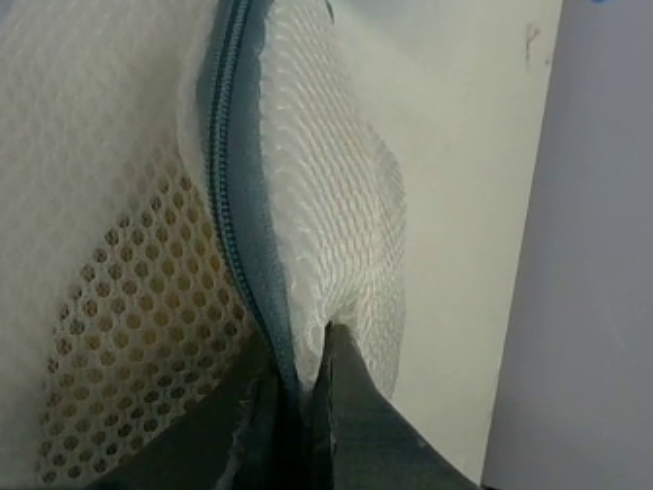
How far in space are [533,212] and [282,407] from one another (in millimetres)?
743

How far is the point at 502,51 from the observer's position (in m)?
0.625

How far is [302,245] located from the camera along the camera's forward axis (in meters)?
0.116

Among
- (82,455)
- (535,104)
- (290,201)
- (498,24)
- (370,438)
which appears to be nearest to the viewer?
(370,438)

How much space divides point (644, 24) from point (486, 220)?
324 millimetres

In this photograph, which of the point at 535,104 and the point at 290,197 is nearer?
the point at 290,197

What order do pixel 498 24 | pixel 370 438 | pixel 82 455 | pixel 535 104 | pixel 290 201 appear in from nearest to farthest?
pixel 370 438
pixel 290 201
pixel 82 455
pixel 498 24
pixel 535 104

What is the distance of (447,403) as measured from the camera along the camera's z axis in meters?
0.634

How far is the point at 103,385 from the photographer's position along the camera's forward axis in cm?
13.5

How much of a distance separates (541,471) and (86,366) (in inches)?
28.56

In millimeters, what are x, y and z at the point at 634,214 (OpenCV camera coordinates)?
(318, -31, 766)

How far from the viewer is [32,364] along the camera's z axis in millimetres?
134

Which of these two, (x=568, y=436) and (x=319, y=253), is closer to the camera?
(x=319, y=253)

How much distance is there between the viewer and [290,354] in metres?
0.111

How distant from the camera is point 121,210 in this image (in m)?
0.136

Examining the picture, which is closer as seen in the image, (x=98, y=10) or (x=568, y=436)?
(x=98, y=10)

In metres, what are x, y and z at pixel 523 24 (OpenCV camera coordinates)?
(0.178, -0.200, 0.670)

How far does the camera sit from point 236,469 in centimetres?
8.0

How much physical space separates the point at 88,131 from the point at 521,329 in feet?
2.364

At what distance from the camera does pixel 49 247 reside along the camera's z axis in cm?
13.5

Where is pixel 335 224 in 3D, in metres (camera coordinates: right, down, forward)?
(0.002, -0.004, 0.127)

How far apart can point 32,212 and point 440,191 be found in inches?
17.08
